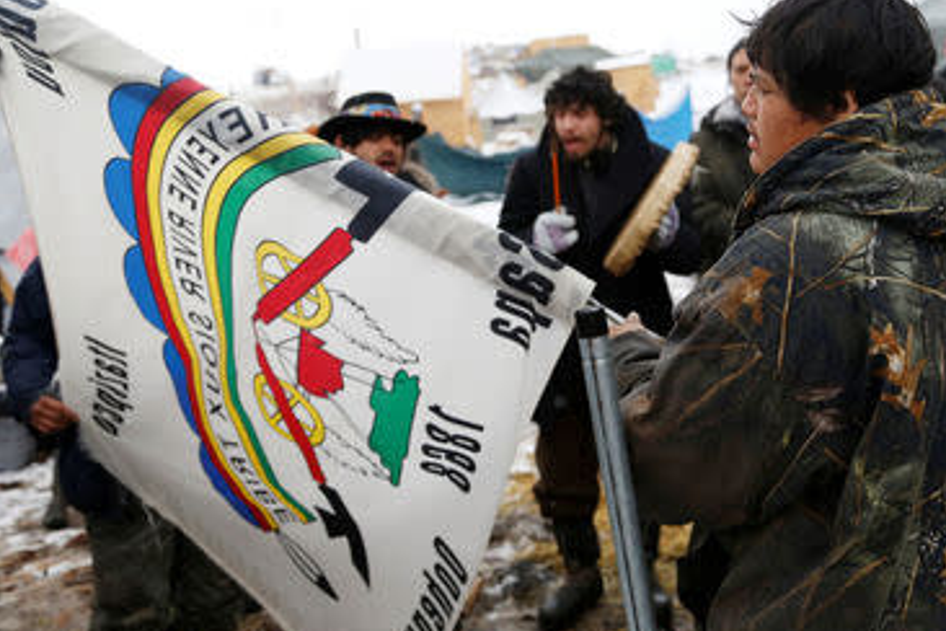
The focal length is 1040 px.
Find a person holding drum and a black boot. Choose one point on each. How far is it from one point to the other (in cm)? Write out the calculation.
Person holding drum: pixel (582, 234), depth ~ 307.4 cm
Black boot: pixel (575, 577), depth ~ 330.3 cm
Difference in the image plane ~ 107.5 cm
Depth difference = 330.3 - 307.4 = 22.9 cm
Total distance = sqrt(difference in the image plane**2 + depth difference**2) = sqrt(107.5**2 + 22.9**2) = 109.9 cm
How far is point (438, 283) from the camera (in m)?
1.729
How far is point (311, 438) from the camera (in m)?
1.908
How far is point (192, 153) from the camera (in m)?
1.933
